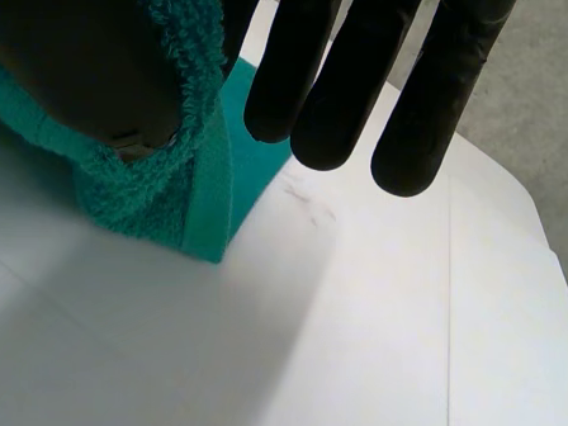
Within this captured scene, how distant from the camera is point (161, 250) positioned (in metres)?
0.21

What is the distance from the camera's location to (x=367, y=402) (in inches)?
8.40

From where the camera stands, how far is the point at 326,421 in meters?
0.19

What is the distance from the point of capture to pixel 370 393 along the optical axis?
218mm

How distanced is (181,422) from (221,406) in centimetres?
1.6

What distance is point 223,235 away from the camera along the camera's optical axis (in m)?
0.21

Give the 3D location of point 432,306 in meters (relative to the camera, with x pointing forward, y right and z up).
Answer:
(0.297, 0.085, -0.053)

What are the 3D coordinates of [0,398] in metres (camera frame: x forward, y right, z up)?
(0.135, -0.078, -0.051)

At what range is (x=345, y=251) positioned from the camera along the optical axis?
0.28 m

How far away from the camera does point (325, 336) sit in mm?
226

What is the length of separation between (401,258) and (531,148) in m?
0.40

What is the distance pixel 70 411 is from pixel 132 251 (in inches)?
2.70

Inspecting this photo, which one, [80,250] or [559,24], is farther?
[559,24]

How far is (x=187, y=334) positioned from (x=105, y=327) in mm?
30

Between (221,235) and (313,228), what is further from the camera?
(313,228)

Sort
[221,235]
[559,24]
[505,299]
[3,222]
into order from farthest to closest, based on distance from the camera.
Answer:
[559,24] → [505,299] → [221,235] → [3,222]

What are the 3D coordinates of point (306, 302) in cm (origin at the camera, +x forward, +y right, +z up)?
(23.4, 1.0, -4.1)

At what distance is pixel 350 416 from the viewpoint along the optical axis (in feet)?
0.67

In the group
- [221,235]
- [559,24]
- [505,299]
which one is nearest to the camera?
[221,235]

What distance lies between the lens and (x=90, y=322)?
0.17 m

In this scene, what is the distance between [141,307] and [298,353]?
0.07m

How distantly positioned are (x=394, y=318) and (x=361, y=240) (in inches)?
2.15

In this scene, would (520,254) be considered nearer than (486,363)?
No
